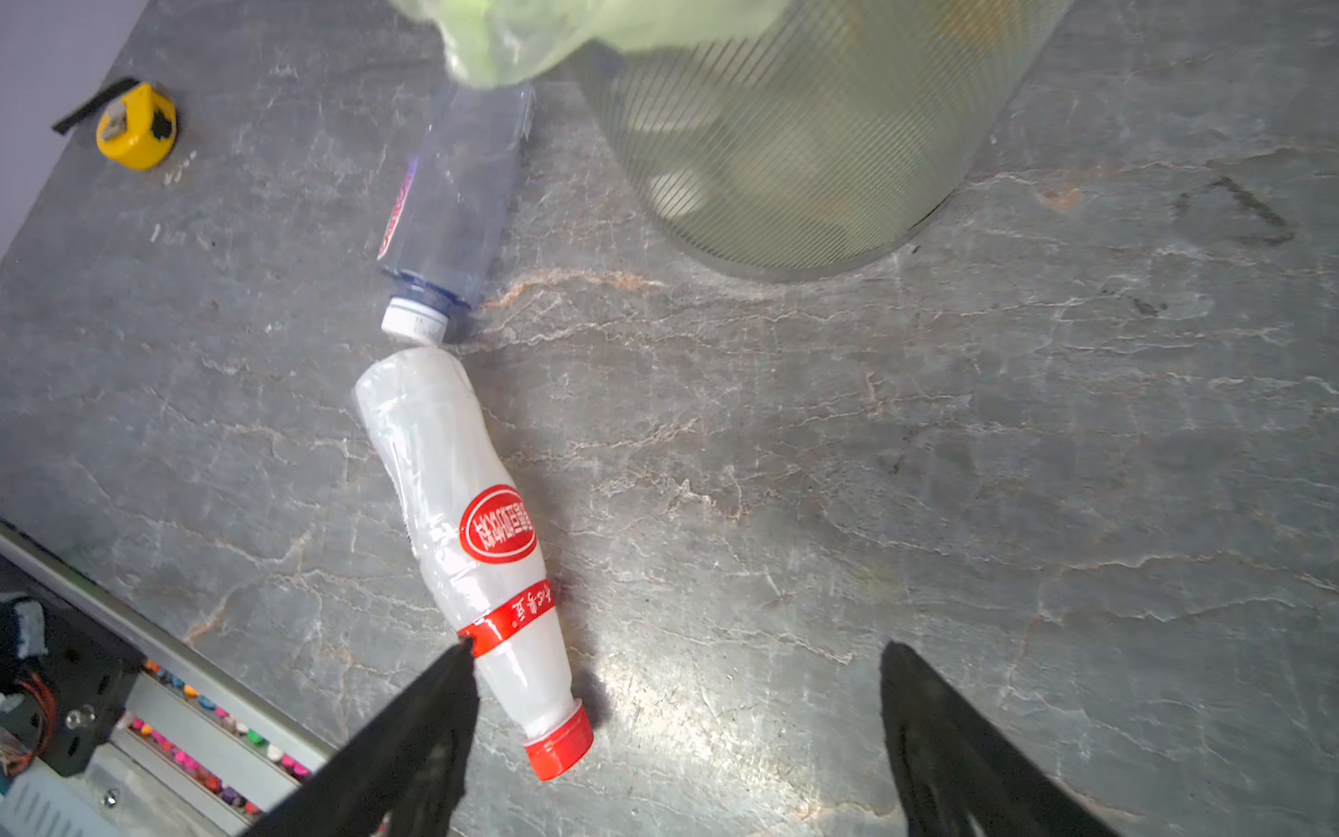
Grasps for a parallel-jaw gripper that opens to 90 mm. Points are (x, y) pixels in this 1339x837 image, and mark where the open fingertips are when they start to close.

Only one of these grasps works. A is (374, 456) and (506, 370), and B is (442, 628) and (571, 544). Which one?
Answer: B

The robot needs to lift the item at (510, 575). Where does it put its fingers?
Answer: [[424, 594], [561, 506]]

